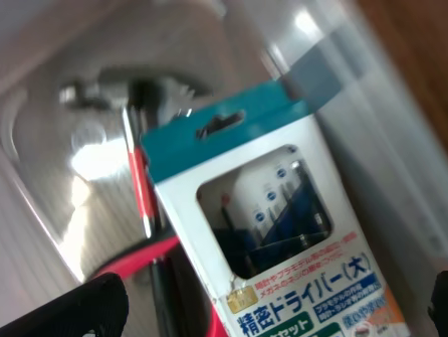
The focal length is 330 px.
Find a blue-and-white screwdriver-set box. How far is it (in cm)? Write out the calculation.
Pixel: (243, 174)
Opposite edges: (199, 277), (352, 209)
Apparent span = sqrt((352 - 199)^2 + (277 - 209)^2) = 167 px
Real span ≈ 7.3 cm
Distance = focal length * real span / apparent span = 330 * 7.3 / 167 = 14.4 cm
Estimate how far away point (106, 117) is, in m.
0.181
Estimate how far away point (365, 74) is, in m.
0.170
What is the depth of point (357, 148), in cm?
17.3
